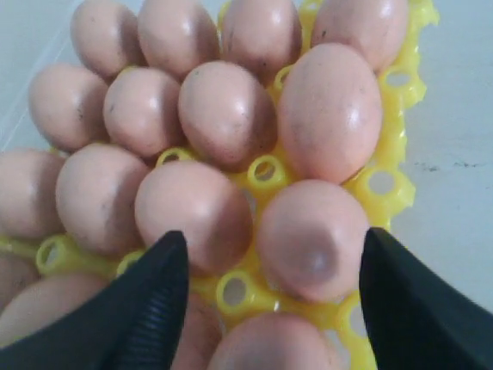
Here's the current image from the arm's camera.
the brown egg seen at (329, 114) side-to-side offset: 0.8 in right
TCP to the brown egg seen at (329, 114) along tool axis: 1.9 in
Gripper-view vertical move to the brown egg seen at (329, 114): up
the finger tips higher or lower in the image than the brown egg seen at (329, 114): lower
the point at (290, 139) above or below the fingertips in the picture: above
